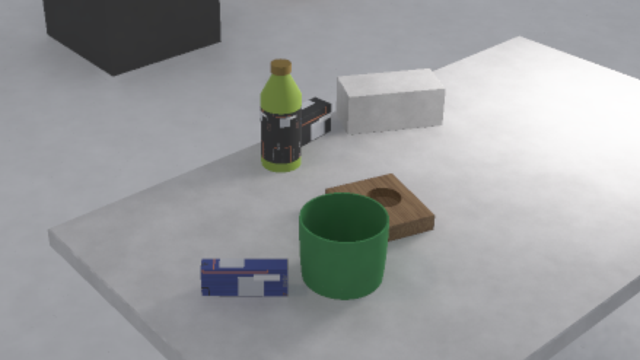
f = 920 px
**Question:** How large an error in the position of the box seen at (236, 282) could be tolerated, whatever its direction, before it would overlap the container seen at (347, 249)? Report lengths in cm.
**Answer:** 1.8 centimeters

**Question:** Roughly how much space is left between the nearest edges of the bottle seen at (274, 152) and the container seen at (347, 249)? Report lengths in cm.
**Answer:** 19.7 centimeters

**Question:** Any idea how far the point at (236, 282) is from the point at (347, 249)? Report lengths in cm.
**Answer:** 14.1 centimeters

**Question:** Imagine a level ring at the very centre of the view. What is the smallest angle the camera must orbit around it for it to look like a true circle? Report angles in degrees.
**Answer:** 58°

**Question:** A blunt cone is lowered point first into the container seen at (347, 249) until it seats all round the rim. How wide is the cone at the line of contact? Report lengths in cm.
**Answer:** 10.3 centimeters

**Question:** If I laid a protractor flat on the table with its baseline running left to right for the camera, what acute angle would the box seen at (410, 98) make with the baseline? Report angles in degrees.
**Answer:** 13°

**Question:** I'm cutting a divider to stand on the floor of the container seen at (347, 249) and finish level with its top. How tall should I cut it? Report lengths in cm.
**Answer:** 8.1 centimeters

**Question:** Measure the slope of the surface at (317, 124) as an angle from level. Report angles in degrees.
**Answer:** 90°

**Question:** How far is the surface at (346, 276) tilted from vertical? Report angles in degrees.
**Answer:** 2°

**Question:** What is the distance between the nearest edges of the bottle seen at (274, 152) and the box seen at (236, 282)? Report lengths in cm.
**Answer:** 26.3 centimeters

